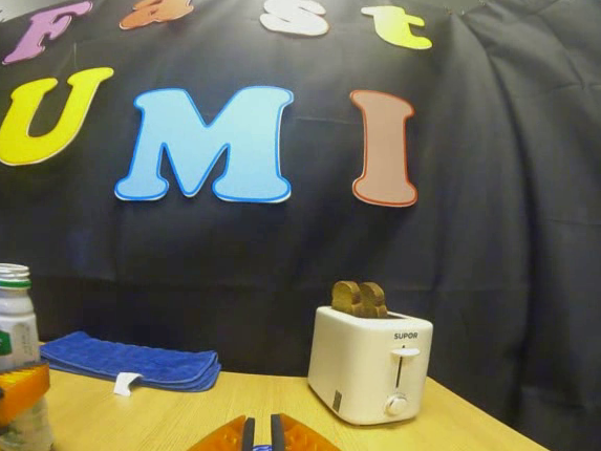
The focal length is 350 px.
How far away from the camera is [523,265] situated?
589mm

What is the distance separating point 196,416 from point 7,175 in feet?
2.32

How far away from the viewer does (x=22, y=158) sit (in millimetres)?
550

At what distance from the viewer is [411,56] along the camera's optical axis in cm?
82.7

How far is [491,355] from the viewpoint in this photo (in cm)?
56.2

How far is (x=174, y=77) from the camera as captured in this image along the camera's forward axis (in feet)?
2.29

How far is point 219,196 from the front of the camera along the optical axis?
0.63 metres

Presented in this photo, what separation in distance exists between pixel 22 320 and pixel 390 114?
0.81 meters

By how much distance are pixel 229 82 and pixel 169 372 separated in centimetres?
70.5

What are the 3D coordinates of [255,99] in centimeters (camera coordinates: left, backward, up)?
(9.0, -70.1, 32.5)

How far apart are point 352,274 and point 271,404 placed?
32.4 centimetres

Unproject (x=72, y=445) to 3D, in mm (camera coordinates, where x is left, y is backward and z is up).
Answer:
(231, -213, -252)

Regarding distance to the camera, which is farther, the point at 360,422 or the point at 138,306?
the point at 138,306

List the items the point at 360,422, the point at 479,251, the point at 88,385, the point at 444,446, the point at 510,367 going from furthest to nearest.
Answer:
the point at 479,251
the point at 510,367
the point at 88,385
the point at 360,422
the point at 444,446

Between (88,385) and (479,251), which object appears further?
(479,251)

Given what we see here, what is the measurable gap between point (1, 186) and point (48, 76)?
1.256 ft

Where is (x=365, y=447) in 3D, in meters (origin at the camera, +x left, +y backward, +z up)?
(-0.087, -0.302, -0.283)

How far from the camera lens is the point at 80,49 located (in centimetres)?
68.0

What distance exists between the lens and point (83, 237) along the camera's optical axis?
570 mm

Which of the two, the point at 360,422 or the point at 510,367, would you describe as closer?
the point at 360,422

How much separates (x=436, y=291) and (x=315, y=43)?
0.77 metres

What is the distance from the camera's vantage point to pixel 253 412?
1.297ft

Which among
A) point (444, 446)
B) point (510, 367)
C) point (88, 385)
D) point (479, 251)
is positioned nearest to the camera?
point (444, 446)
